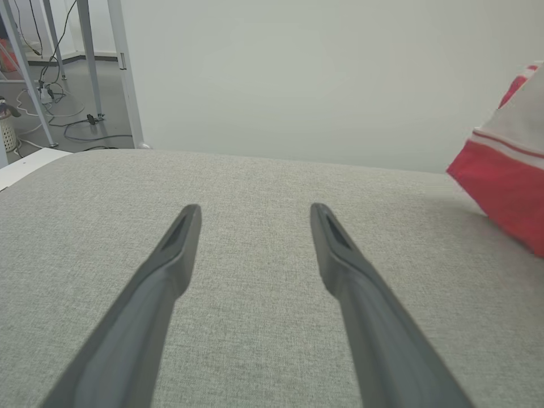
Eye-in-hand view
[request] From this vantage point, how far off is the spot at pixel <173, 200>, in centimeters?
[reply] The depth is 30.2 centimeters.
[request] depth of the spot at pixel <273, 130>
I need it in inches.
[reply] 24.9 inches, roughly.
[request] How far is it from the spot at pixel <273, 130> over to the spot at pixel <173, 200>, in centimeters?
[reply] About 38.8 centimeters apart.
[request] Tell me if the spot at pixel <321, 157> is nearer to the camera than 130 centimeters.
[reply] yes
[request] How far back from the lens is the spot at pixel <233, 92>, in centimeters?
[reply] I'd estimate 58.6 centimeters.
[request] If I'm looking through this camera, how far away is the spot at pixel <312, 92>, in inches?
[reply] Roughly 22.8 inches from the viewpoint.
